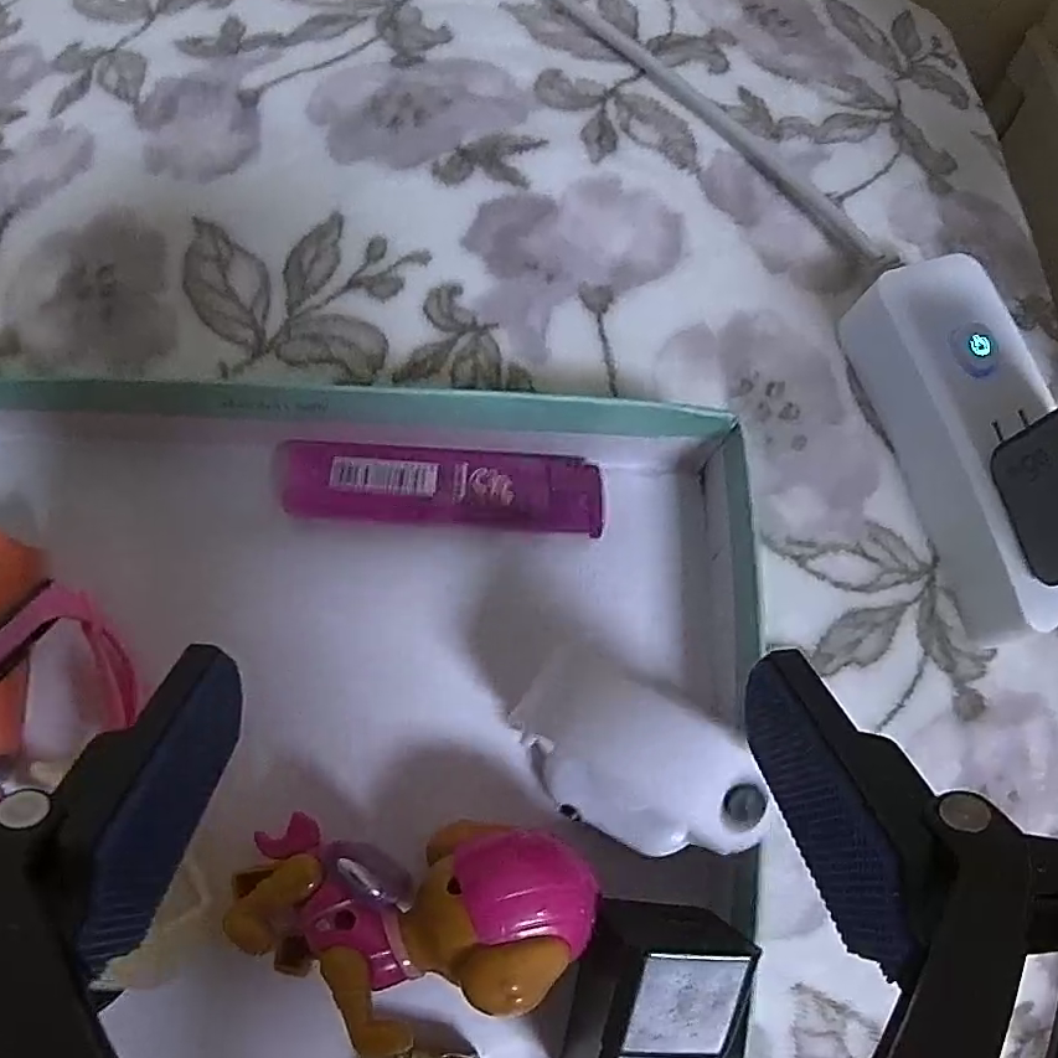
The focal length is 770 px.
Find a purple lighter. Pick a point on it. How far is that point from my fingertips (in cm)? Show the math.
Where the fingertips would meet: at (492, 656), depth ≈ 12.9 cm
Purple lighter: at (444, 496), depth ≈ 18.7 cm
Forward = object depth − fingertip depth = 18.7 − 12.9 = 5.8 cm
Right of the fingertips ≈ -1.1 cm
Down from the fingertips ≈ -2.4 cm
Total distance = √(forward² + right² + down²) = √(5.8² + (-1.1)² + (-2.4)²) = 6.4 cm
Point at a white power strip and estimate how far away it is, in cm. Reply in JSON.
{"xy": [959, 427], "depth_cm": 18.2}
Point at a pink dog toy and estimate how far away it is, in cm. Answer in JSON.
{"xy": [426, 917], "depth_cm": 13.3}
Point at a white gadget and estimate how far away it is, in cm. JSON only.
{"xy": [633, 748], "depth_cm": 13.2}
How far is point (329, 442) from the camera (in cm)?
19.6
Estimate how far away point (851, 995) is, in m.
0.150
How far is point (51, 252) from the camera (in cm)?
22.7
